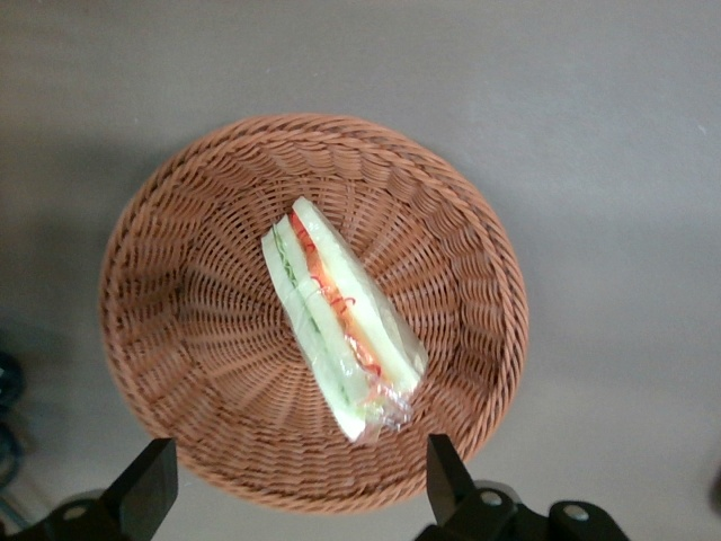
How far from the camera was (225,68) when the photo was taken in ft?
0.99

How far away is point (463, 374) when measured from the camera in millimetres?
332

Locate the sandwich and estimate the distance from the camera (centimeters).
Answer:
(341, 318), 24.8 centimeters

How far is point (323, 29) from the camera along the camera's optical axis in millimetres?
294

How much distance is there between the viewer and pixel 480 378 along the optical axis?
1.038 feet

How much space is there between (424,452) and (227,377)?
168 mm

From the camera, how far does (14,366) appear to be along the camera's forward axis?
14.43 inches

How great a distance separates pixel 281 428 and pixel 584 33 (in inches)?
14.65

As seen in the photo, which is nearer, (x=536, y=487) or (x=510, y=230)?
(x=510, y=230)

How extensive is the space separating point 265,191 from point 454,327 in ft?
0.57

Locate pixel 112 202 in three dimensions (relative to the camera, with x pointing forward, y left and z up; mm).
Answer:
(332, 192, 56)

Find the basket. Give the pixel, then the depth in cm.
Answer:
(193, 248), 32.4 cm

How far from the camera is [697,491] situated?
386 mm

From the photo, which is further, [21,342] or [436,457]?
[21,342]

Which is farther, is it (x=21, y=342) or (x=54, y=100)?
(x=21, y=342)

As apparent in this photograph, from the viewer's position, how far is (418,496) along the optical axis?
1.306 feet

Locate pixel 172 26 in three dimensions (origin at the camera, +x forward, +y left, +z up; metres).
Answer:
(0.296, 0.130, 0.170)

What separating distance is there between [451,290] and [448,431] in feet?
0.35

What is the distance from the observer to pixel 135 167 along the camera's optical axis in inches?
12.73
